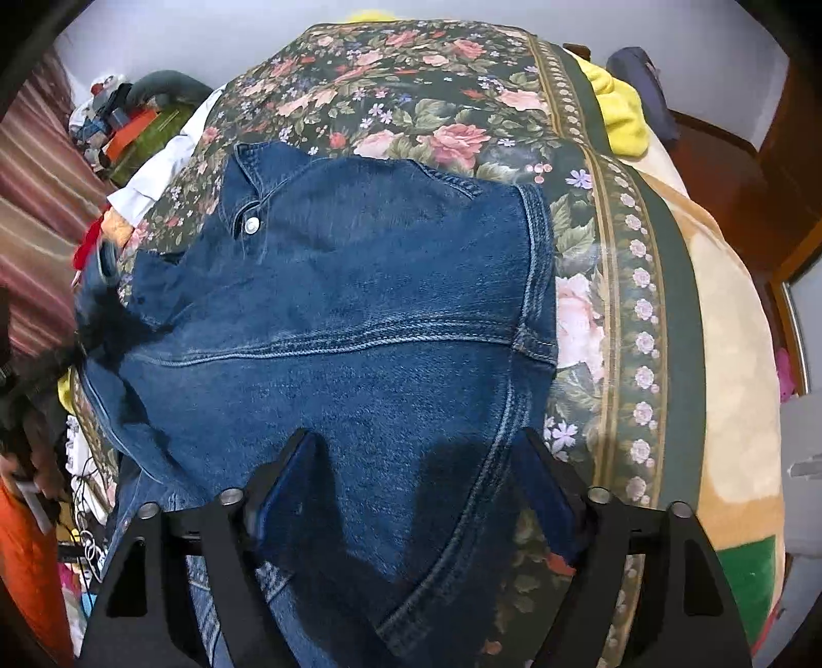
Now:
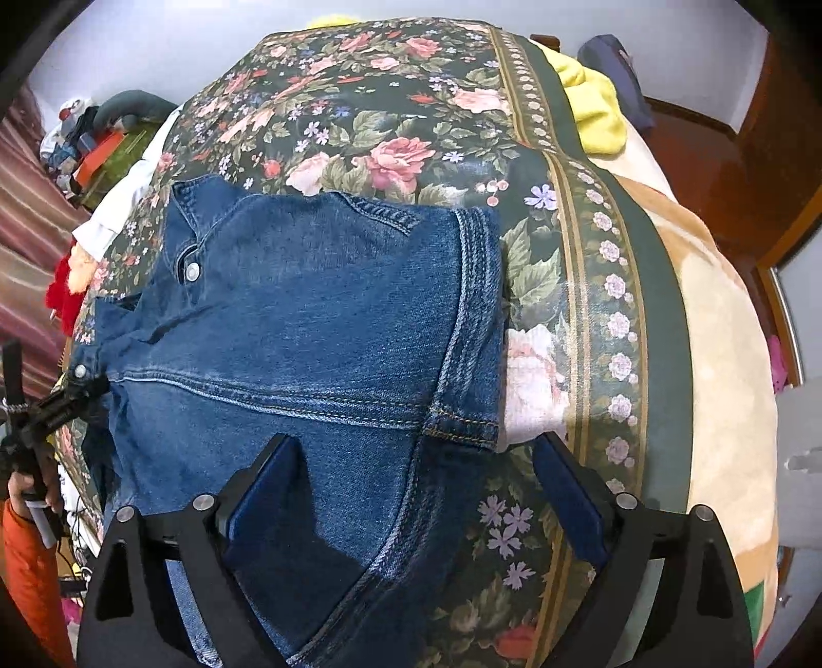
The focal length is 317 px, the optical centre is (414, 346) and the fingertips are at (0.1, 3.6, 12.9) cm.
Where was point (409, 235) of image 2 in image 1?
[475, 200]
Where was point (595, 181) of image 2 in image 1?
[621, 171]
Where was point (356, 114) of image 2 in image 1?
[418, 101]
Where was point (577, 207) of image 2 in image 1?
[608, 188]
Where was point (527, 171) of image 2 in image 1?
[567, 158]
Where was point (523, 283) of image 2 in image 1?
[565, 242]
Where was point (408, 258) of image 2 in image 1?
[481, 218]
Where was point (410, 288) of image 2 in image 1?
[490, 239]
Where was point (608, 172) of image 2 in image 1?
[632, 167]
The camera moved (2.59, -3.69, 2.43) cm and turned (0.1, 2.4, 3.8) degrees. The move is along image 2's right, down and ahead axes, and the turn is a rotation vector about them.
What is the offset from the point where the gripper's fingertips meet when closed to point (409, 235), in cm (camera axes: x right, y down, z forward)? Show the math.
In image 1: (475, 200)
Lens distortion: too large to triangulate
Depth by eye ~ 14.6 cm
Right of the camera ~ -0.3 cm
Down from the camera ~ -5.3 cm
From the fingertips = (right, down, depth) - fingertips = (-0.3, -5.3, 14.6) - (0.1, 3.6, 12.9) = (-0.4, -8.9, 1.7) cm
Between the fingers? no
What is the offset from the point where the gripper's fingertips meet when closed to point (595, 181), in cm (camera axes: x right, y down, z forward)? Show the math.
In image 1: (621, 171)
Lens distortion: too large to triangulate
Depth by eye ~ 14.7 cm
Right of the camera ~ 10.8 cm
Down from the camera ~ -9.8 cm
From the fingertips = (right, down, depth) - fingertips = (10.8, -9.8, 14.7) - (0.1, 3.6, 12.9) = (10.7, -13.4, 1.8) cm
Between the fingers? no
